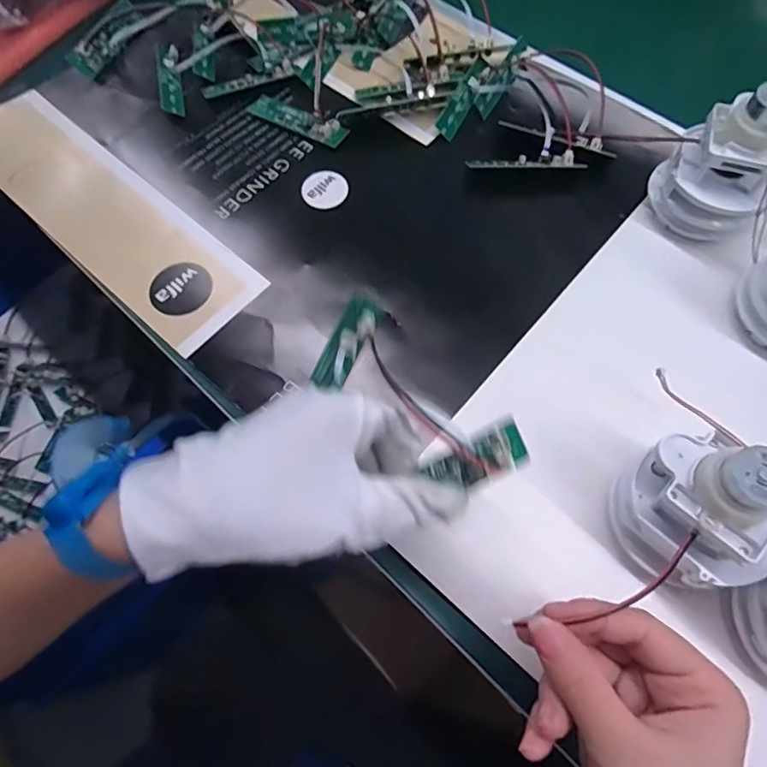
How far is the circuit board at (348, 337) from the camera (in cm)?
24.7
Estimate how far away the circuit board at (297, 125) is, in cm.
39.3
